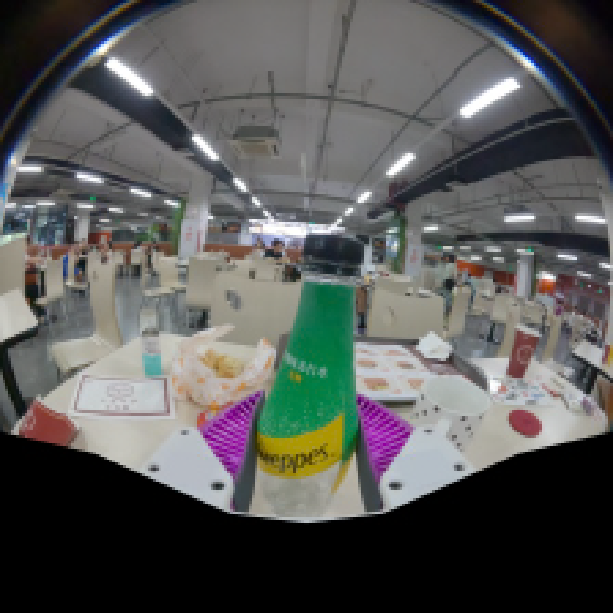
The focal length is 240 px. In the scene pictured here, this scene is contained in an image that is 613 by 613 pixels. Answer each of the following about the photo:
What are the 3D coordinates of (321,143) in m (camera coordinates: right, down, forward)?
(0.280, -3.394, 4.189)

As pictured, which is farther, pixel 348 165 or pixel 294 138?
pixel 348 165

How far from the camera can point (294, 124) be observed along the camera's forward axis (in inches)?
141.84

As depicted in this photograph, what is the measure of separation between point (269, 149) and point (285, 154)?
154.5cm

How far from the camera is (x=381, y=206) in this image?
6845 millimetres

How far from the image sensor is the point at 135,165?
13.983 ft

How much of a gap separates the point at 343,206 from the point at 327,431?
8207 millimetres

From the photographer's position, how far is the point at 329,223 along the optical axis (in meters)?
7.604

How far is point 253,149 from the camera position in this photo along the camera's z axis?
3606mm

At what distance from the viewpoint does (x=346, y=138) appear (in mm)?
3853

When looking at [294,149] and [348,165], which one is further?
[348,165]

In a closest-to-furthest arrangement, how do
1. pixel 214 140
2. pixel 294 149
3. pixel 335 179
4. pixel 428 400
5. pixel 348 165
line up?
pixel 428 400
pixel 214 140
pixel 294 149
pixel 348 165
pixel 335 179

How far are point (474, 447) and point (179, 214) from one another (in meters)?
7.780

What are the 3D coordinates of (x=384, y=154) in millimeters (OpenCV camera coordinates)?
(1655, -3267, 4242)

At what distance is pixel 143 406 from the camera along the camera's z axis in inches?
9.33

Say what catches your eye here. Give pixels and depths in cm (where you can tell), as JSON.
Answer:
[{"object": "white cup", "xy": [455, 411]}, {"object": "dark cap", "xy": [332, 258]}, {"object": "yellow label", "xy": [305, 461], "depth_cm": 9.2}, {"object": "green bottle", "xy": [310, 384]}, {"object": "flat white sheet", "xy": [121, 395], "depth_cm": 23.9}, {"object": "red-and-white cup", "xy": [521, 351]}]

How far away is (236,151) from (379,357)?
4.637 metres

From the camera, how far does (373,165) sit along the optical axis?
4872 millimetres
